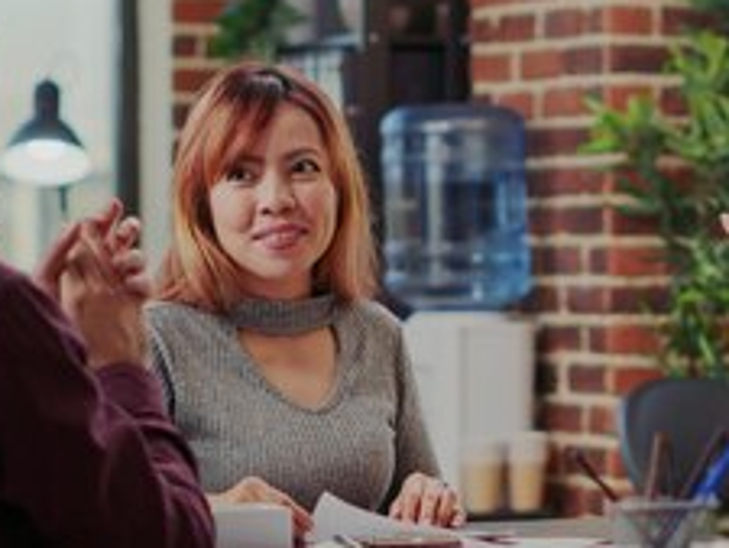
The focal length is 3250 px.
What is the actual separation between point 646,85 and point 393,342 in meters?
2.43

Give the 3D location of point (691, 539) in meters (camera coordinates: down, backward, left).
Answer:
(0.20, -2.49, -0.25)

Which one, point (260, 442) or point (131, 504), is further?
point (260, 442)

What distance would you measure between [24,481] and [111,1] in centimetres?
500

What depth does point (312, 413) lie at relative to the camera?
371 cm

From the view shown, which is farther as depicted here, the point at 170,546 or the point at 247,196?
the point at 247,196

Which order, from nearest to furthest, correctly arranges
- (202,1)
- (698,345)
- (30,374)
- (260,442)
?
(30,374)
(260,442)
(698,345)
(202,1)

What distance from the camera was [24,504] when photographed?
2.49m

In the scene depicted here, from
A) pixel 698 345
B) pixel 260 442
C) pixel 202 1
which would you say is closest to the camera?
pixel 260 442

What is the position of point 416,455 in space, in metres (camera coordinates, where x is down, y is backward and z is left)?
(0.21, -3.84, -0.06)

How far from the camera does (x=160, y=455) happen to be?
8.84 ft

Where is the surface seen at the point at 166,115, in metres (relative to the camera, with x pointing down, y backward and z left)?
(-0.36, -7.34, 0.44)

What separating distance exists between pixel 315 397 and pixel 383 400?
96 mm

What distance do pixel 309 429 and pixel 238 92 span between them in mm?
415

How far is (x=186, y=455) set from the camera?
2723 millimetres

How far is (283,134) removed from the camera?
12.4 feet

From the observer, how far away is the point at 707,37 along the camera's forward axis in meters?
6.06

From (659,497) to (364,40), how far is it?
13.3 feet

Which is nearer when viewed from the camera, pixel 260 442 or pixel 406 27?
pixel 260 442

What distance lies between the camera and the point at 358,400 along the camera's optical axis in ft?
12.3

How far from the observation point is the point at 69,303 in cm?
278

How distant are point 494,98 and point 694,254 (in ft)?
2.15

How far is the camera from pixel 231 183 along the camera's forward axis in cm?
378
